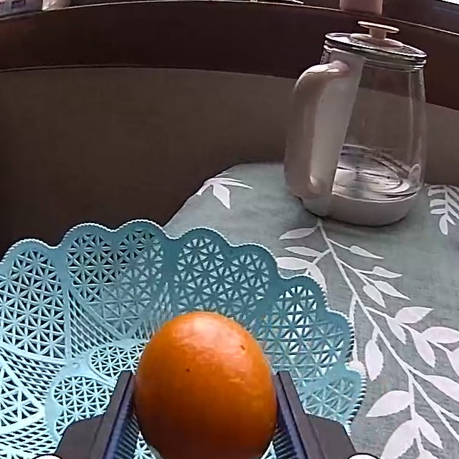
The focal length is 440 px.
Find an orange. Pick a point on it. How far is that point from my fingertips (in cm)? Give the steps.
Where the fingertips would meet: at (200, 389), depth ≈ 13.1 cm
Orange: at (204, 396), depth ≈ 9.5 cm
Ahead = object depth − fingertip depth = 9.5 − 13.1 = -3.6 cm
Right of the fingertips ≈ 0.1 cm
Down from the fingertips ≈ -0.8 cm
Distance = √(ahead² + right² + down²) = √((-3.6)² + 0.1² + (-0.8)²) = 3.7 cm
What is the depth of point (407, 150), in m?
0.421
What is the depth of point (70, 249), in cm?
28.1
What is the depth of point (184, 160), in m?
0.726
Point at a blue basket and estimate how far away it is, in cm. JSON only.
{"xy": [35, 350], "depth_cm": 24.8}
